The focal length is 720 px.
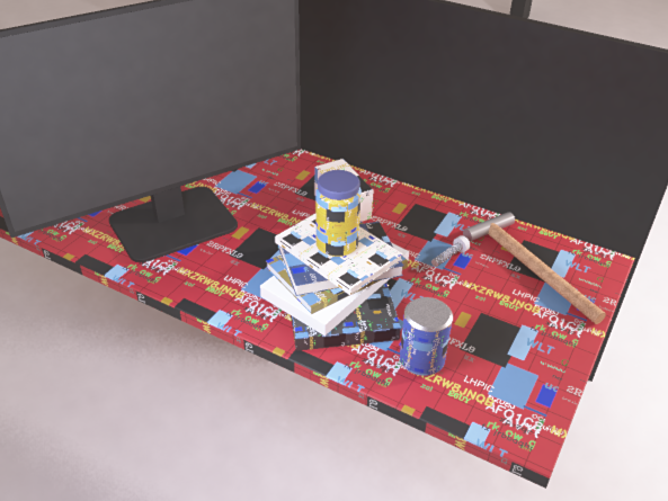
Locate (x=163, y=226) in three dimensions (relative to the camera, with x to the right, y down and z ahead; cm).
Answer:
(-33.4, -4.6, 141.6)

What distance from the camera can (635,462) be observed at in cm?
182.4

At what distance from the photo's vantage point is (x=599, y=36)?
1492mm

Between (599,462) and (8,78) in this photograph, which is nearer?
(8,78)

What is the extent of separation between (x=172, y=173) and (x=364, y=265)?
17.07 inches

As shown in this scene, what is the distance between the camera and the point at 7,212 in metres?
1.231

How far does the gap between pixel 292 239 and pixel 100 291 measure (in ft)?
4.087

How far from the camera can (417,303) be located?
111.9 centimetres

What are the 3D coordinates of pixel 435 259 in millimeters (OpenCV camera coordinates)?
(188, 17, 1335)

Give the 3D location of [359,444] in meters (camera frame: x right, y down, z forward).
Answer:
(0.067, 0.500, 1.852)

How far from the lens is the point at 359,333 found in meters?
1.182

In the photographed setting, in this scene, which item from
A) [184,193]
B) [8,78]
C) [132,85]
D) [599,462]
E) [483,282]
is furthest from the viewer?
[599,462]

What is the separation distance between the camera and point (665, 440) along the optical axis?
187.5cm

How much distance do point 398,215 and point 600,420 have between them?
90.5 cm

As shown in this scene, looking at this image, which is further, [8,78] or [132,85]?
[132,85]

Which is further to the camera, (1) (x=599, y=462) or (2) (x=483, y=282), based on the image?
(1) (x=599, y=462)

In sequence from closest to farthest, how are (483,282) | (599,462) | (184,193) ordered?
(483,282)
(184,193)
(599,462)

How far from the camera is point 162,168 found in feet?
4.416

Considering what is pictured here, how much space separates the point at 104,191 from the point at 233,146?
10.22 inches

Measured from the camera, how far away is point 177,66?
124.5 cm

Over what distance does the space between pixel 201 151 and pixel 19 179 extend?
1.066 ft

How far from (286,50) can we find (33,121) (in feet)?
1.526

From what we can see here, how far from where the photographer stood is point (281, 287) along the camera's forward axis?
1.215m
